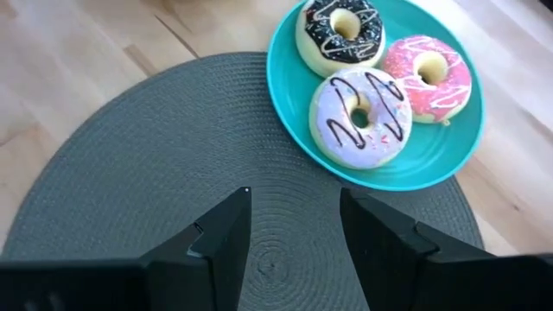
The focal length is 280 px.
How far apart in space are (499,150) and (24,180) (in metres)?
0.422

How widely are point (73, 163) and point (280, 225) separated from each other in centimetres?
17.3

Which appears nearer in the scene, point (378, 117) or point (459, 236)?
point (378, 117)

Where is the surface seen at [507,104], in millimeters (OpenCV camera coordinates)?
(246, -53, 292)

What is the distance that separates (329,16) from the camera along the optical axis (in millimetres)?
239

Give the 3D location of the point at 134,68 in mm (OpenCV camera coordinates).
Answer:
(-124, -77, 248)

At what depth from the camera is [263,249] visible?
8.82 inches

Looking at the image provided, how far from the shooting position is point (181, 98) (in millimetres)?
246

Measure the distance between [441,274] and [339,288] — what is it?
19.3 centimetres

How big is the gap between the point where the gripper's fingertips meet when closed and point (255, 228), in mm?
127

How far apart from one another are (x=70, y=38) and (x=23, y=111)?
7.5 centimetres

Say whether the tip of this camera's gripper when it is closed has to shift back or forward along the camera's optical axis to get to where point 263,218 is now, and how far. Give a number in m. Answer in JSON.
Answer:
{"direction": "forward", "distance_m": 0.121}

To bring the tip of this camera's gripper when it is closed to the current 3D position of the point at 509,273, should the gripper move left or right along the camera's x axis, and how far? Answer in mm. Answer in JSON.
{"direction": "right", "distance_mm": 22}

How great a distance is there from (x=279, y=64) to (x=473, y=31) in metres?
0.235

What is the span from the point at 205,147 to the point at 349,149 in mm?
118

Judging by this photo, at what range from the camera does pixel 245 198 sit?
9.4cm

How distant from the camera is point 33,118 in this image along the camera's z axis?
22.6cm

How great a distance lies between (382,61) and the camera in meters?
0.254

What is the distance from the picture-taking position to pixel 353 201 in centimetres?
9.0

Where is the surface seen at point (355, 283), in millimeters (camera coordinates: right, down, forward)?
(66, 105, 227)

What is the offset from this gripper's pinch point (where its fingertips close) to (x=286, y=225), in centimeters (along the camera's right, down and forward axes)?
(0.0, 4.0, 12.2)

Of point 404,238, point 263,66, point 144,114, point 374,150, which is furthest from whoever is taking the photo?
point 263,66

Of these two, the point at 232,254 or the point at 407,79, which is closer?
the point at 232,254

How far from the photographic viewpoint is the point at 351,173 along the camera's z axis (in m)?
0.234

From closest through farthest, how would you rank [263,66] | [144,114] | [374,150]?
1. [374,150]
2. [144,114]
3. [263,66]

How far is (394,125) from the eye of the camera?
217 millimetres

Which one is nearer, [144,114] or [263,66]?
[144,114]
